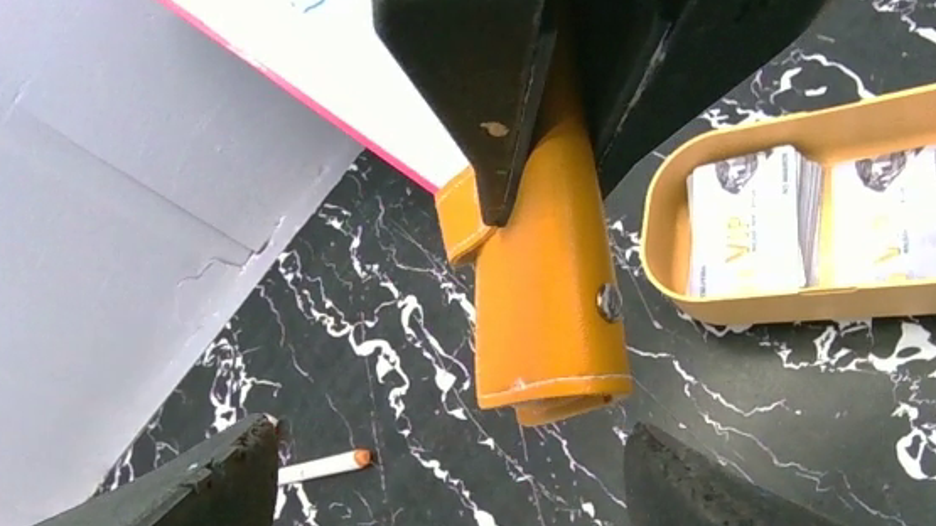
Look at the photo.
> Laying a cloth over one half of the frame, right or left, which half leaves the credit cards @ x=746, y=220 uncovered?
Left
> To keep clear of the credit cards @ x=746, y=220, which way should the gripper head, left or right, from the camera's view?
Left
